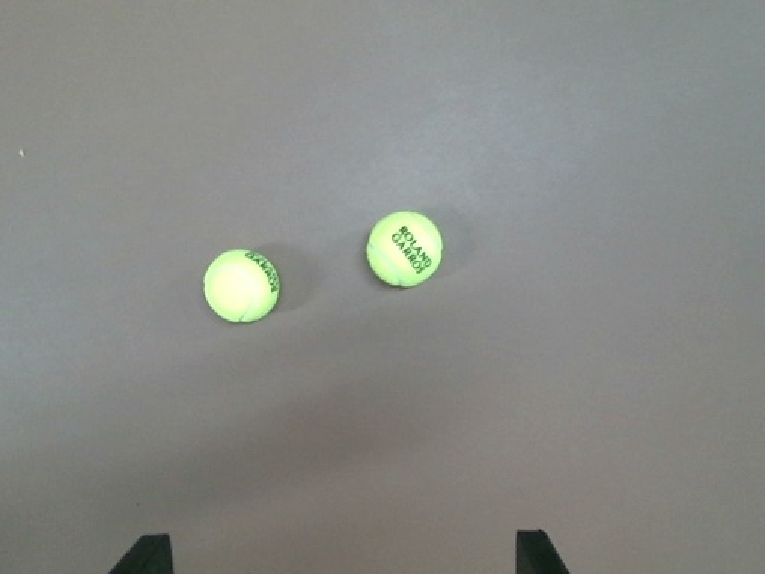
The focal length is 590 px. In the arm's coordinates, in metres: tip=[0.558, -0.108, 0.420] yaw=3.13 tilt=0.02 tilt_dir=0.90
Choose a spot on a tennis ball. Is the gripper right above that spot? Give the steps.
Tennis ball: at (404, 250)
Going straight down, the gripper lands at: (374, 332)
Gap right in the image ≈ 0.028 m
Gap up in the image ≈ 0.080 m
Image right, in the arm's axes = (cos(yaw), sin(yaw)) = (cos(3.13), sin(3.13)) = (-1.000, 0.012)
Image up, in the arm's axes = (-sin(yaw), cos(yaw)) = (-0.012, -1.000)
Move = gap right × image right + gap up × image up = 0.028 × (-1.000, 0.012) + 0.080 × (-0.012, -1.000) = (-0.029, -0.080) m
New position = tip + move = (0.558, -0.108) + (-0.029, -0.080) = (0.529, -0.188) m
Length of the move = √((-0.029)² + (-0.080)²) = 0.085 m
Lined up (within 0.02 m)? 0.085 ≥ 0.02, so no
